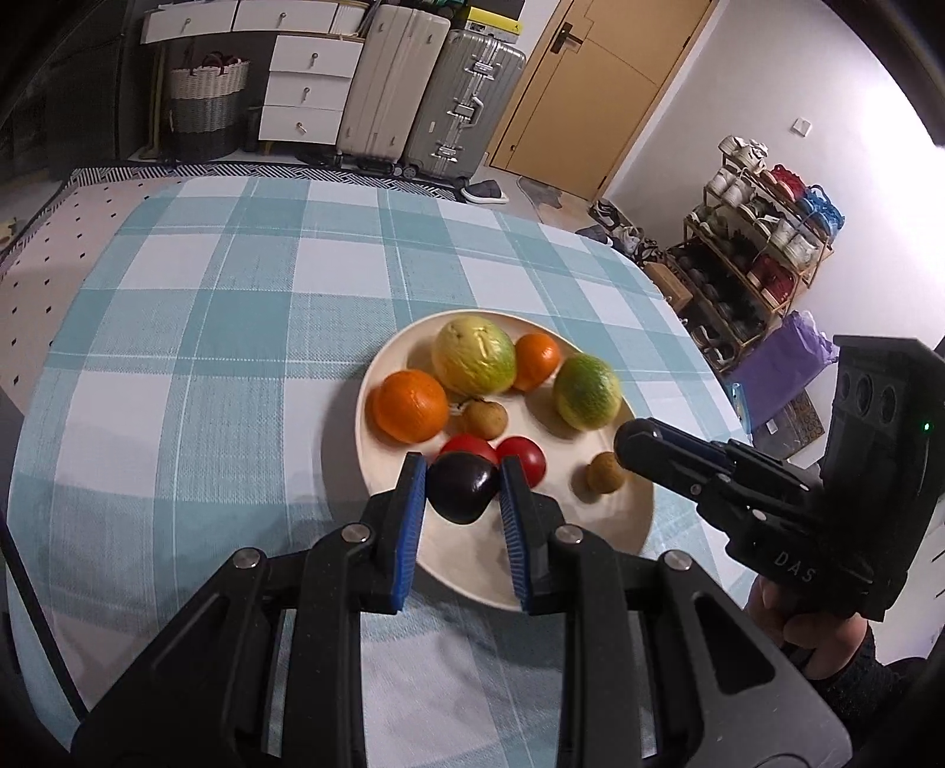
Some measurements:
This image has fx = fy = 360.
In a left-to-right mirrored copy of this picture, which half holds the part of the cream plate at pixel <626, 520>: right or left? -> Left.
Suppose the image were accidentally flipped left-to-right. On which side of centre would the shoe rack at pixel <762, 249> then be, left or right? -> Left.
